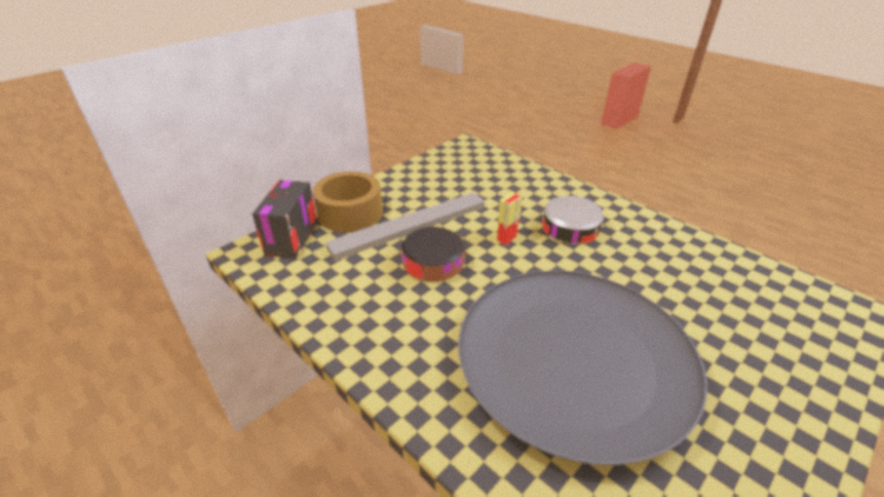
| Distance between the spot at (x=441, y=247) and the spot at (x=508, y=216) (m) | 0.11 meters |
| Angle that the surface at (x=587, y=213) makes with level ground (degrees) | 0 deg |
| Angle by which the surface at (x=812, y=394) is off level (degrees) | 0 deg |
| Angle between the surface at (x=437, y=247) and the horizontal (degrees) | 0 deg |
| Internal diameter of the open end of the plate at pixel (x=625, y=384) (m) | 0.25 meters |
